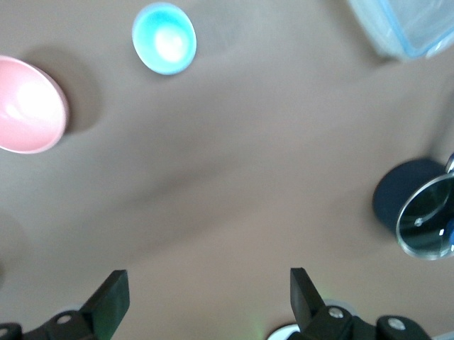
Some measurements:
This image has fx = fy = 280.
- What's the range from the camera to the blue bowl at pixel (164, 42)? Roughly is fine.
- It's 40 centimeters away.
- Should the end effector go left or right so it's aligned with the blue bowl?
- Going by the photo, left.
- Determine, in the wrist camera frame, whether the TCP must shift up or down to point straight at the blue bowl.
- Go up to aim at the blue bowl.
